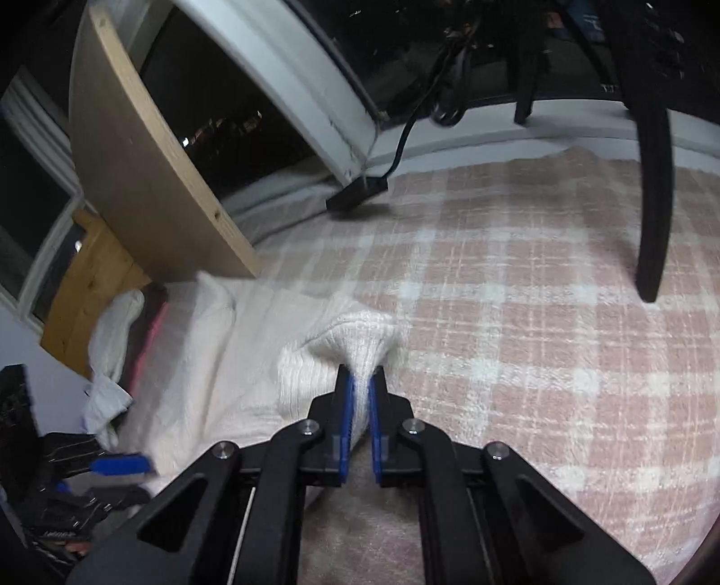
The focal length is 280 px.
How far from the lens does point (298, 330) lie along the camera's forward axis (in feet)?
0.572

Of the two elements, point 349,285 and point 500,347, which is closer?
point 500,347

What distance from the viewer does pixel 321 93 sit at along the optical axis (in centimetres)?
18.4

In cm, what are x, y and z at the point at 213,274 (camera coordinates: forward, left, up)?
(28.6, 16.7, 3.2)

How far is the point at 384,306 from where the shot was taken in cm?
15.1

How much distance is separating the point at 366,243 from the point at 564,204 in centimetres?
13.1

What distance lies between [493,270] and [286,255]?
0.175 m

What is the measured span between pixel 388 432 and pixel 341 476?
2.0 centimetres

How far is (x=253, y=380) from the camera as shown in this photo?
172mm

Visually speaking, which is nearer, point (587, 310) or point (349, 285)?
point (587, 310)

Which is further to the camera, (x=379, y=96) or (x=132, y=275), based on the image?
(x=132, y=275)

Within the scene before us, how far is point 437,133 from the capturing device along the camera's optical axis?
200 millimetres

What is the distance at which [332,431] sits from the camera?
7.8 cm

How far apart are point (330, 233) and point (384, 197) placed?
0.168 feet

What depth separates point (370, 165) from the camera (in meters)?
0.235

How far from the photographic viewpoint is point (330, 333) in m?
0.146

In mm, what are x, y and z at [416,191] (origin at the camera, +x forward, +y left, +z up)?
(189, -41, 81)

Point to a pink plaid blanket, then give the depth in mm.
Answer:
[518, 314], 108 mm
